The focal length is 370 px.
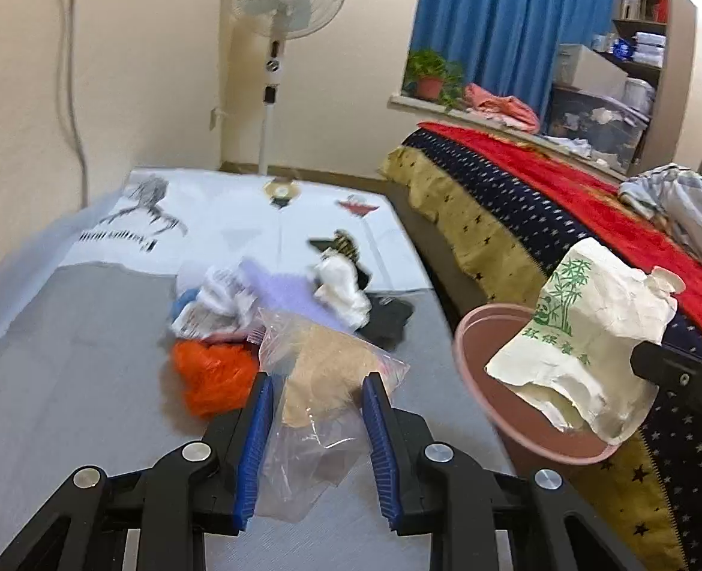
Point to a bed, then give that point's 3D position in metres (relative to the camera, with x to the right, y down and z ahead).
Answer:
[530,193], at (0.335, -0.169, 0.617)

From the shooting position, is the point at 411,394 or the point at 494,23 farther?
the point at 494,23

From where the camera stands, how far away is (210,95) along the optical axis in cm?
112.6

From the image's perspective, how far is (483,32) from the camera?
192.3 cm

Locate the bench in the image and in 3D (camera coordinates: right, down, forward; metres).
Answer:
[50, 409], at (-0.229, 0.096, 0.202)

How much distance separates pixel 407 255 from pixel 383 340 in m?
0.20

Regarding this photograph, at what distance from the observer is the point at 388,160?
1316 mm

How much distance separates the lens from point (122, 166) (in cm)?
53.1

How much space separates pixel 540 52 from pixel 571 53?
23.9 cm

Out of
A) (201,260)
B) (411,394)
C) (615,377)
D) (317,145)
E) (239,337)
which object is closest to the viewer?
(615,377)

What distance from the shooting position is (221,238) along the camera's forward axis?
0.47 meters

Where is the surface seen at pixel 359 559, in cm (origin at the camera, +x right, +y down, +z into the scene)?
(0.9, 16.5, 17.9)

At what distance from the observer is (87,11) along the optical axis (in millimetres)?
278

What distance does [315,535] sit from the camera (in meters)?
0.19

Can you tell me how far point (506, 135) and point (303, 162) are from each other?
106.2 centimetres

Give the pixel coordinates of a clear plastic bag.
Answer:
[320,379]

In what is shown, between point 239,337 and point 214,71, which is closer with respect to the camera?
point 239,337

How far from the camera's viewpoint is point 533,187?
24.53 inches

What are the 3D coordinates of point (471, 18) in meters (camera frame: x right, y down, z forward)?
(0.837, -1.740, 1.874)

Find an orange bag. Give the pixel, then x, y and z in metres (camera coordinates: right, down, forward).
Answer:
(212, 379), at (-0.090, 0.062, 0.225)

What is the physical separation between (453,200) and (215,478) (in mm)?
887
